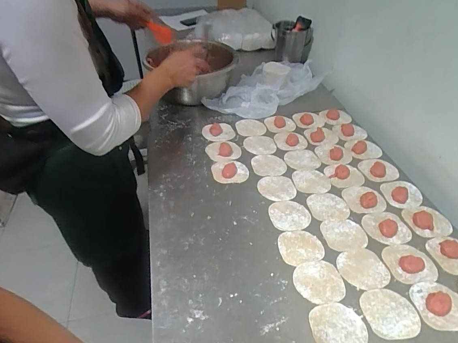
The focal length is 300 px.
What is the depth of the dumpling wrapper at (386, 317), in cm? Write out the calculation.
Edges: (363, 314), (418, 314)
Actual size ≈ 8.9 cm
Size in the image = 418 - 363 = 55 px
Distance = focal length × actual size / size in the image = 300 × 8.9 / 55 = 48.5 cm
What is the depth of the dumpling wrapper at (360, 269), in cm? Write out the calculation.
Edges: (337, 268), (387, 268)
Actual size ≈ 9.1 cm
Size in the image = 387 - 337 = 50 px
Distance = focal length × actual size / size in the image = 300 × 9.1 / 50 = 54.6 cm
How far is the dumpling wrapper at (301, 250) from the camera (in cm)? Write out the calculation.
Edges: (278, 248), (324, 248)
Actual size ≈ 8.8 cm
Size in the image = 324 - 278 = 46 px
Distance = focal length × actual size / size in the image = 300 × 8.8 / 46 = 57.4 cm
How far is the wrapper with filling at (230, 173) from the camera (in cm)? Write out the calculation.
Edges: (211, 172), (248, 171)
Actual size ≈ 9.0 cm
Size in the image = √((248 - 211)² + (172 - 171)²) = 37 px
Distance = focal length × actual size / size in the image = 300 × 9.0 / 37 = 73.0 cm
